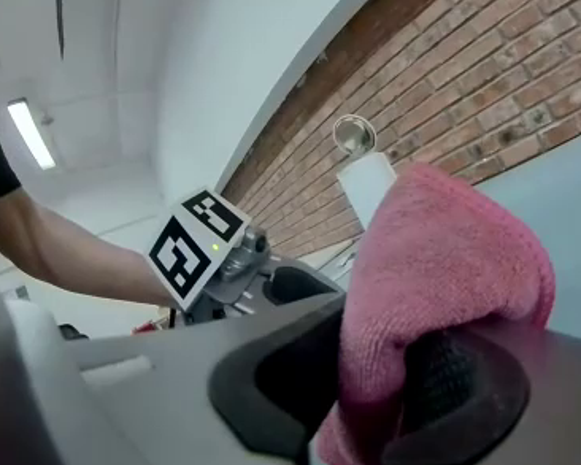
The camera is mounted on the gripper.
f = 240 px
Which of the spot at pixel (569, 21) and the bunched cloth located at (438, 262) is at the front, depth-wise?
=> bunched cloth located at (438, 262)
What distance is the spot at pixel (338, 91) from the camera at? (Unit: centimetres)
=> 76.8
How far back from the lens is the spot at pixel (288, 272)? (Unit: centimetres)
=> 27.7
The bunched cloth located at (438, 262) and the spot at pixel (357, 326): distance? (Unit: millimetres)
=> 35
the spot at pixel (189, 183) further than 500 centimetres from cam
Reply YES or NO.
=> NO
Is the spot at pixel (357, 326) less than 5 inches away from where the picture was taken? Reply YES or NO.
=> YES
